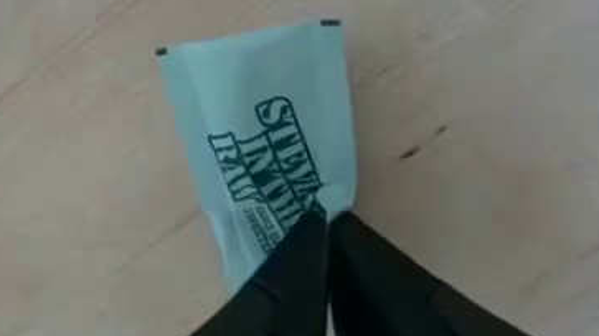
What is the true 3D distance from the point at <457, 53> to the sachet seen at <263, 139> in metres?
0.038 meters
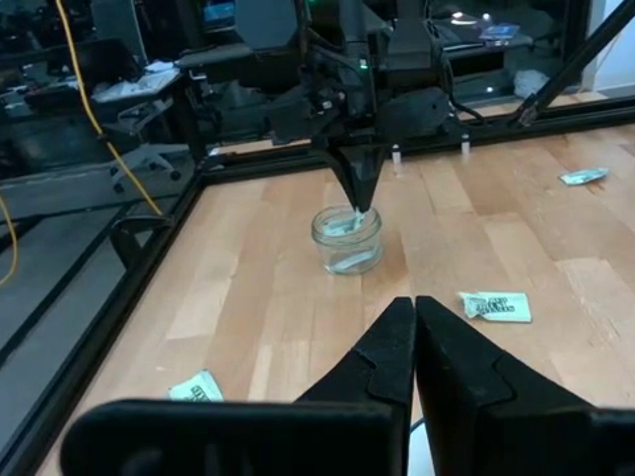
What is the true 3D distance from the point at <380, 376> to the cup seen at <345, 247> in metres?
0.357 meters
